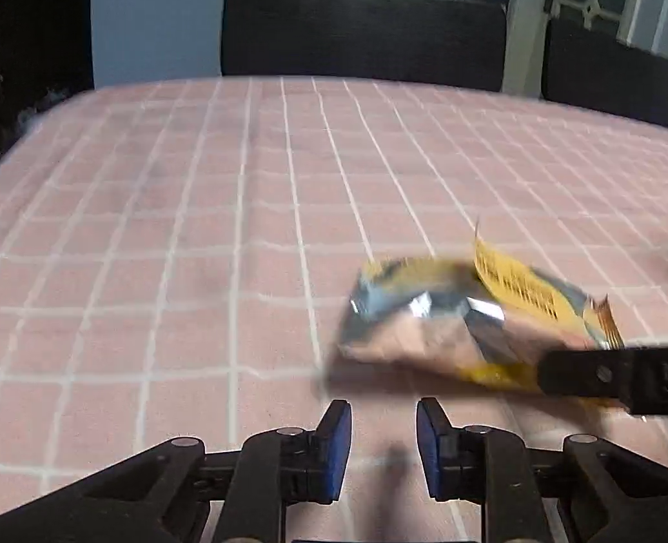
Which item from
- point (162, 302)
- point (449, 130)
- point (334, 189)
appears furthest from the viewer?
point (449, 130)

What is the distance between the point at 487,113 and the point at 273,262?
1.317ft

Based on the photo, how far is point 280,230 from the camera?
307 mm

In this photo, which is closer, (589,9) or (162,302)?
(162,302)

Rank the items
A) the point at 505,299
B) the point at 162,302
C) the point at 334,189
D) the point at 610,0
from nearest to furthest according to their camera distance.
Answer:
the point at 505,299, the point at 162,302, the point at 334,189, the point at 610,0

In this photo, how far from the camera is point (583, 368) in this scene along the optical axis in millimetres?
149

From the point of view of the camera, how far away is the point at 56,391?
7.64 inches

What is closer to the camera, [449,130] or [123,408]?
[123,408]

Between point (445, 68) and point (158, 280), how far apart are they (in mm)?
559

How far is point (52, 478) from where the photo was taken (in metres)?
0.159

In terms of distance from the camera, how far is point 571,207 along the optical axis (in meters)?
0.369

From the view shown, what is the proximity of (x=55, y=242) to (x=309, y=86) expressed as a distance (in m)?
0.388

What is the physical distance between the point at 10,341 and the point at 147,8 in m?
1.799

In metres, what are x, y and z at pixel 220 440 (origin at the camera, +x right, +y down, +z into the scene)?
(-0.047, 0.067, 0.184)

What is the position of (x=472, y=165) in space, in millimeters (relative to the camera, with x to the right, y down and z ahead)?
(123, -97, 417)

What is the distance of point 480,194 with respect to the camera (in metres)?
0.371

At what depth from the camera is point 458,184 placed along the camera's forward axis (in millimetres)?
382

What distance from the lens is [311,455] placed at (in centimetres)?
10.4

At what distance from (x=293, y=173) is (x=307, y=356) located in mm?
189

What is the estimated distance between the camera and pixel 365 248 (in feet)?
0.976

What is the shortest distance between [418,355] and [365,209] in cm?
17.1

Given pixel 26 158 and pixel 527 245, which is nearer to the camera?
pixel 527 245

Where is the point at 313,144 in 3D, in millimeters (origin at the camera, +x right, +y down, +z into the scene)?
(-19, -114, 424)
